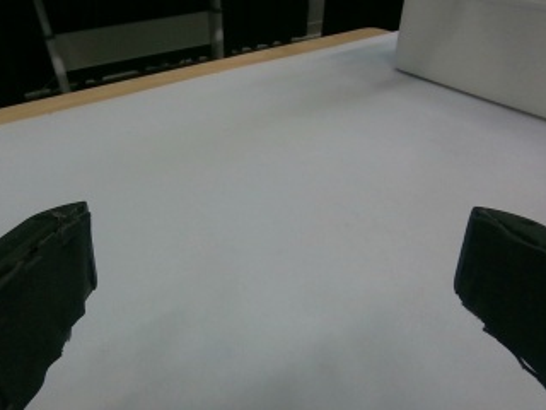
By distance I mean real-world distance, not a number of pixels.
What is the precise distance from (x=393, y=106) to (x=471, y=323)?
0.843 feet

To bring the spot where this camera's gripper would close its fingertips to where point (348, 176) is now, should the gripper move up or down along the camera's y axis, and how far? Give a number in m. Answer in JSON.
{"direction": "up", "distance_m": 0.029}

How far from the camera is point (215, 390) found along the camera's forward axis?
0.158 metres

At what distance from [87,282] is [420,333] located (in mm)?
161

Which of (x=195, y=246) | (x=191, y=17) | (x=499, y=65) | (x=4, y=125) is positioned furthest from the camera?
(x=191, y=17)

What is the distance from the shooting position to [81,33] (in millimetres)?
1446

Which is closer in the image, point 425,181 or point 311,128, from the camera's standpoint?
point 425,181

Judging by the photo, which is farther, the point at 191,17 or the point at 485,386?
the point at 191,17

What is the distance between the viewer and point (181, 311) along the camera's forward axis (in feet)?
0.613

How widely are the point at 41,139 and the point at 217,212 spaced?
0.195 metres

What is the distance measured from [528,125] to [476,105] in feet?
0.173

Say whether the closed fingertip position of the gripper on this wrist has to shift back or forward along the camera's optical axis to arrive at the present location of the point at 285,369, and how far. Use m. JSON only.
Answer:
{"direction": "forward", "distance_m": 0.053}

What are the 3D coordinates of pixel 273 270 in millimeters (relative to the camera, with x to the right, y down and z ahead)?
(0, 37, 212)

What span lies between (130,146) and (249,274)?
0.176 meters

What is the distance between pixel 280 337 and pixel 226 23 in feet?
7.908

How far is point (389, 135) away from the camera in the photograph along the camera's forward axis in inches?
13.47

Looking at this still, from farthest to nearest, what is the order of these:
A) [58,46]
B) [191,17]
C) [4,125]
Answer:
[191,17]
[58,46]
[4,125]

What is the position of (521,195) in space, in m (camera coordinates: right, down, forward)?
(0.177, -0.007, 0.280)

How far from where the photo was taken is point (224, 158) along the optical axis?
11.93 inches

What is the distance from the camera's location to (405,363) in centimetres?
17.4

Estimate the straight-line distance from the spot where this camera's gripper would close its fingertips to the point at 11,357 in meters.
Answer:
0.073

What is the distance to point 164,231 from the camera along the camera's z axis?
23.2 centimetres

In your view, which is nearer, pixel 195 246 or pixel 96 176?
pixel 195 246

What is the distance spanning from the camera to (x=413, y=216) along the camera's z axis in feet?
0.842

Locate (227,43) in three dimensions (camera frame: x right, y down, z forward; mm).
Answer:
(-292, -1029, 2344)

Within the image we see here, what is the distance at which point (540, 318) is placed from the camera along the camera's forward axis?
0.075 metres

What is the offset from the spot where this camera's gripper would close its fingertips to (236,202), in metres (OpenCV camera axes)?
(-0.026, -0.009, 0.145)
